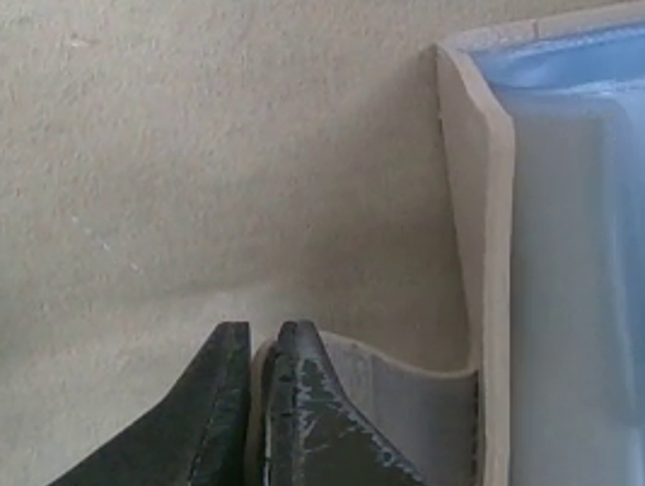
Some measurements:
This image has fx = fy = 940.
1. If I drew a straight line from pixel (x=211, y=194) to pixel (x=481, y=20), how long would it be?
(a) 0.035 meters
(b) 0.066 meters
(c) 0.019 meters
b
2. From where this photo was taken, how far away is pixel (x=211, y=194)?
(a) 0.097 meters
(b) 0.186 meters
b
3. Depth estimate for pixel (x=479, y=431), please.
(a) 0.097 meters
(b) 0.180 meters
b
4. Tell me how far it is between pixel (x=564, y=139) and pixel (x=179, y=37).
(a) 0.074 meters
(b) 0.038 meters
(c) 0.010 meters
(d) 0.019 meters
a
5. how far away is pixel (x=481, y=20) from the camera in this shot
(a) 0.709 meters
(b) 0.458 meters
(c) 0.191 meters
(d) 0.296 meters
c
